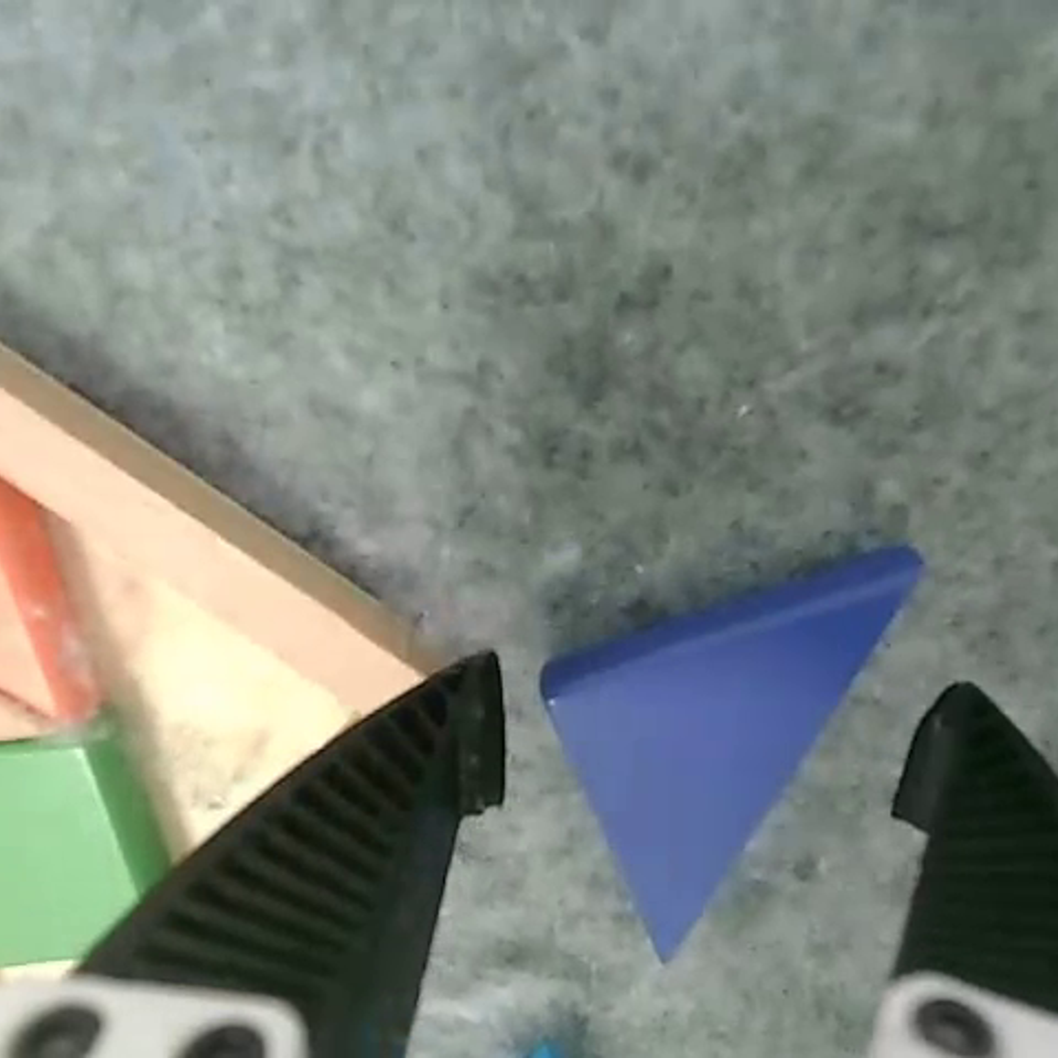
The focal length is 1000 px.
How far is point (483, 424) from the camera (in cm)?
11.8
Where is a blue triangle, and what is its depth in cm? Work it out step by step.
Position in the image: (691, 717)
Endpoints: (616, 640), (799, 762)
Size in pixels = √((799 − 616)² + (762 − 640)²) = 220 px
Physical size ≈ 2.8 cm
Distance from the camera = focal length × physical size / size in pixels = 1000 × 2.8 / 220 = 12.7 cm
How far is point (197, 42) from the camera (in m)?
0.105
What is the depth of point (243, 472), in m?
0.123
